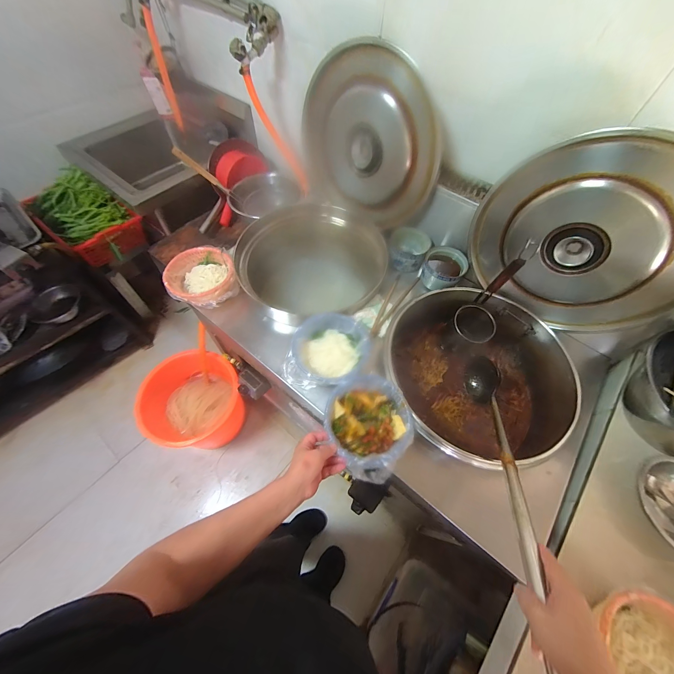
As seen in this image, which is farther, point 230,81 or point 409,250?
point 230,81

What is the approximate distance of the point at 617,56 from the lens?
1.731ft

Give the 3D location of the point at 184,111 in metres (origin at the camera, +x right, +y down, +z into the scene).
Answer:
(-0.736, -1.086, 1.388)

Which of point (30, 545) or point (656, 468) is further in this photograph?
point (30, 545)

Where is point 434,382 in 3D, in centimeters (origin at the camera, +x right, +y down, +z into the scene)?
(28.7, 13.2, 84.7)

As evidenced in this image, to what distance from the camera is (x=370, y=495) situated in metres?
1.037

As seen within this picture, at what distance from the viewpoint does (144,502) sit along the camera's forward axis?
1385mm

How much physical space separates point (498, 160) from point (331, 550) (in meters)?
1.500

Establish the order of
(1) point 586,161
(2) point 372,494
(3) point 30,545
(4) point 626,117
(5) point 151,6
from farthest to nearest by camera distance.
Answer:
(3) point 30,545 → (5) point 151,6 → (2) point 372,494 → (1) point 586,161 → (4) point 626,117

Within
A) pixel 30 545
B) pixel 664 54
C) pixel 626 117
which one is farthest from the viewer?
pixel 30 545

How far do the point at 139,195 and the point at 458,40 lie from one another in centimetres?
118.9

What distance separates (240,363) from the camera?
3.624ft

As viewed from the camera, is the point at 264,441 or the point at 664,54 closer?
the point at 664,54

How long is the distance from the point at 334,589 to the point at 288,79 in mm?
2054

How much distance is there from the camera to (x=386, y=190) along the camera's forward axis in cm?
83.9

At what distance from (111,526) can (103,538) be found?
55mm

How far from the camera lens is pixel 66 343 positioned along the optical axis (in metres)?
1.361

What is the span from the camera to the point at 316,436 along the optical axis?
59.4cm

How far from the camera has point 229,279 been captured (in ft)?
2.604

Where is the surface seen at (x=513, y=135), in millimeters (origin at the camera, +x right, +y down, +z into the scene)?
(408, -466, 666)

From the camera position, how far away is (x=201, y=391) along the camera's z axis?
1.375m

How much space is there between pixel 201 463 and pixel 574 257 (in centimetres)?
162.9

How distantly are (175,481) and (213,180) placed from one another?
1371 mm
